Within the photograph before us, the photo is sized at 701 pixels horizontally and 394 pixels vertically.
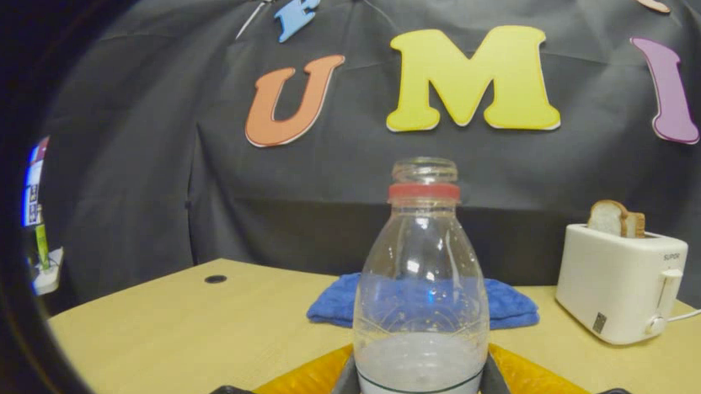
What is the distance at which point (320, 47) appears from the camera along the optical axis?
29.90 inches

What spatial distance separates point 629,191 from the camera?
1.001 ft

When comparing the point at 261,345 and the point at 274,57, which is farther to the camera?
the point at 274,57

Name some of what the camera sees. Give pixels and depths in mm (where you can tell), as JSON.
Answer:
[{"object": "table", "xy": [162, 332]}, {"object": "water bottle", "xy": [422, 322]}, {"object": "blue towel", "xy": [507, 304], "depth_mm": 334}, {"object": "white toaster", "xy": [621, 280], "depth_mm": 184}]

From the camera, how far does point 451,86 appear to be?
51.3 centimetres

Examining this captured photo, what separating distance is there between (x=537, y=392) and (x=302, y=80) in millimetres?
894

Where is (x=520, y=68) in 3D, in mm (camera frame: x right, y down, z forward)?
(325, -327, 429)

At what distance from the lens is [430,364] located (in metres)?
0.08

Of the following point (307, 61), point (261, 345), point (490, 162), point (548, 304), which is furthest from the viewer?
point (307, 61)

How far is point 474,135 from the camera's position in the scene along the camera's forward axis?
484mm

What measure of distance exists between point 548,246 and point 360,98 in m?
0.57

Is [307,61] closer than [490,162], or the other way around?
[490,162]

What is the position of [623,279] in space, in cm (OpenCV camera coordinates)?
(31.4, 10.4, 18.1)

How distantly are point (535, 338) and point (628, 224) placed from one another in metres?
0.24

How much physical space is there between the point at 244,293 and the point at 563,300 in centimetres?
61.4

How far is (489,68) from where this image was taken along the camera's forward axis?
467 millimetres

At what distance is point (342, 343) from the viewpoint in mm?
308

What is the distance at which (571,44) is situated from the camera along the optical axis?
35.7 centimetres
